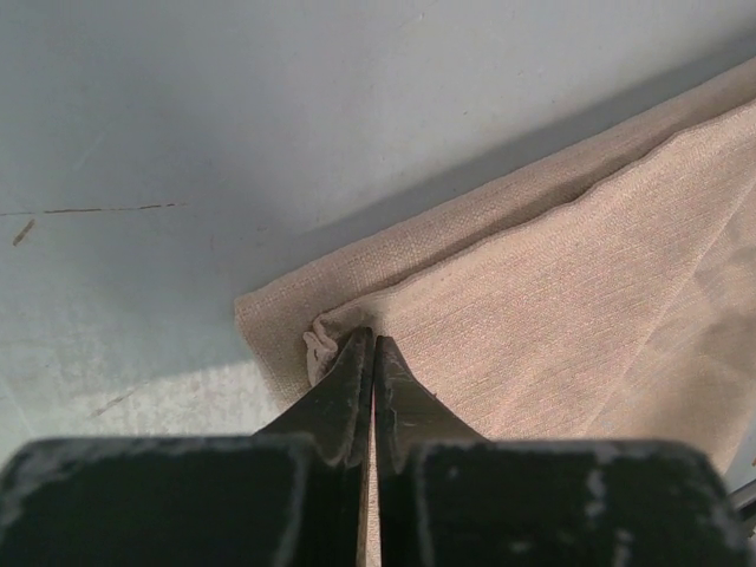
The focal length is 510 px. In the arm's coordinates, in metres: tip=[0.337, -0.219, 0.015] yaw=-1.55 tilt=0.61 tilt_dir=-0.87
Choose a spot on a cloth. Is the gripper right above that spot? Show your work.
Cloth: at (567, 294)
Going straight down, the gripper lands at: (366, 336)
Gap right in the image ≈ 0.078 m
Gap up in the image ≈ -0.004 m
Image right, in the arm's axes = (cos(yaw), sin(yaw)) = (cos(-1.55), sin(-1.55)) = (0.021, -1.000)
Image up, in the arm's axes = (-sin(yaw), cos(yaw)) = (1.000, 0.021)
Move = gap right · image right + gap up · image up = 0.078 · (0.021, -1.000) + (-0.004) · (1.000, 0.021) = (-0.002, -0.078) m
Target = tip + move = (0.337, -0.219) + (-0.002, -0.078) = (0.335, -0.297) m
Distance to move = √((-0.002)² + (-0.078)²) = 0.078 m
Lined up (within 0.02 m)? 0.078 ≥ 0.02, so no
